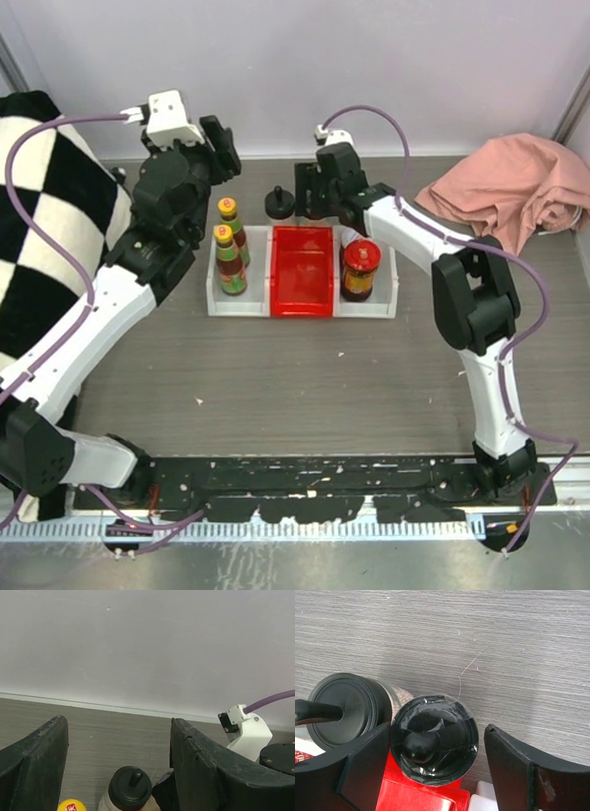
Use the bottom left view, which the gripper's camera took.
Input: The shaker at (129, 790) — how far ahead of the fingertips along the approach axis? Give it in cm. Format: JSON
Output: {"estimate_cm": 7.4}
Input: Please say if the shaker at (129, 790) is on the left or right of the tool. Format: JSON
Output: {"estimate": "right"}
